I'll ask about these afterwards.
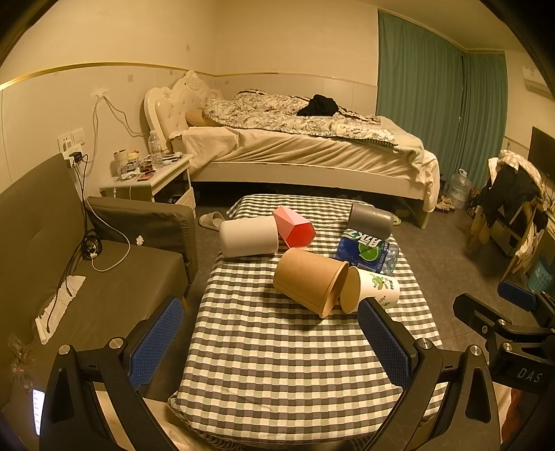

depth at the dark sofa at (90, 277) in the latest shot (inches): 22.4
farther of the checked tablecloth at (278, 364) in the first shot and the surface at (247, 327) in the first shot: surface at (247, 327) in the first shot
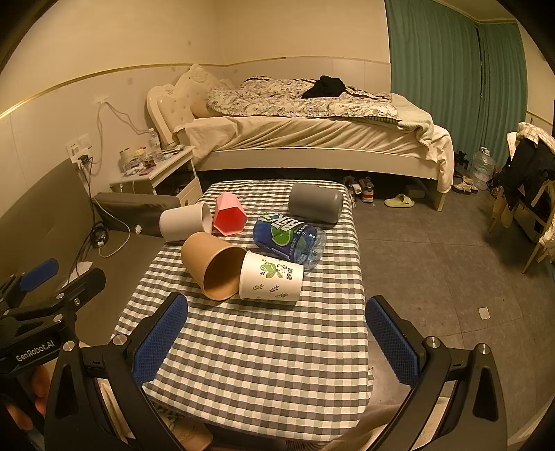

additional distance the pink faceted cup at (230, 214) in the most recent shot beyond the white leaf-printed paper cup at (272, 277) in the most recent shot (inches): 5.3
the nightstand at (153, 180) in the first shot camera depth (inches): 33.9
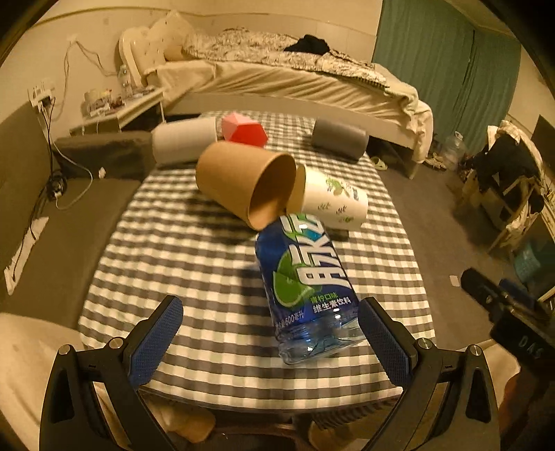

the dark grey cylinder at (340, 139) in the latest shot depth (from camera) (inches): 13.3
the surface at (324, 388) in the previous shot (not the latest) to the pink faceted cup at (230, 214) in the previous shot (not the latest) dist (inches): 13.3
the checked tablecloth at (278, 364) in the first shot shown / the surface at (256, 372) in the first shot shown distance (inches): 1.2
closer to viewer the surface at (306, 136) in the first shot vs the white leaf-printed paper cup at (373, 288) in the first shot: white leaf-printed paper cup at (373, 288) in the first shot
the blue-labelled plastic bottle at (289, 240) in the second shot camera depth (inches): 12.6
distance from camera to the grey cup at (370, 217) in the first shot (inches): 16.8
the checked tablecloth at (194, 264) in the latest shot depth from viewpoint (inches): 8.1
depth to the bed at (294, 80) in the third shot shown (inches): 38.0
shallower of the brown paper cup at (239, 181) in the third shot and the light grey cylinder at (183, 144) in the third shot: brown paper cup
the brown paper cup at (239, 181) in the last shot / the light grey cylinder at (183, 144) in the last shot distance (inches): 6.0
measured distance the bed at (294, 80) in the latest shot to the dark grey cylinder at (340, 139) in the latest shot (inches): 37.5
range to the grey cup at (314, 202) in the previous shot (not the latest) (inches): 16.1
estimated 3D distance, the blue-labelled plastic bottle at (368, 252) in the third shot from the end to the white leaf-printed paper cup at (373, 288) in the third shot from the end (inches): 3.2
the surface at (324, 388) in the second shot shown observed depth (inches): 7.8
